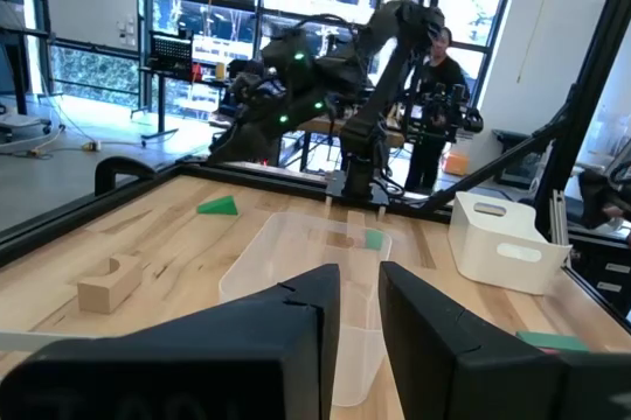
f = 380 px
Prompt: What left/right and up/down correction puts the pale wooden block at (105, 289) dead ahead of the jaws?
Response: 21.2 cm to the left and 12.8 cm down, then it's aligned.

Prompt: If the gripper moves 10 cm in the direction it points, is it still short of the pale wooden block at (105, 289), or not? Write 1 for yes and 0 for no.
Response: 1

